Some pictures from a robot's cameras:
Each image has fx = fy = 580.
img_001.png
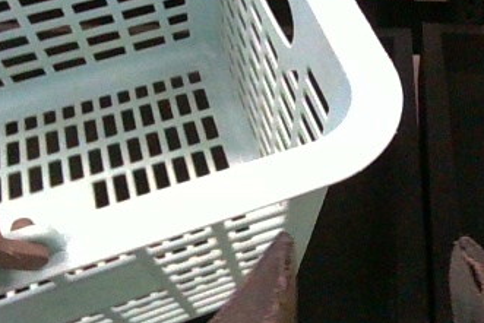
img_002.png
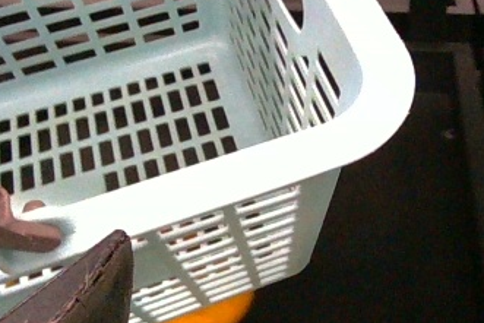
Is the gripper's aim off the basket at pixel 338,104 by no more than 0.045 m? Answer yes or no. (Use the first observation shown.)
Yes.
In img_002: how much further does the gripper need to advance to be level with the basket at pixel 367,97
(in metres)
Close to 0.093 m.
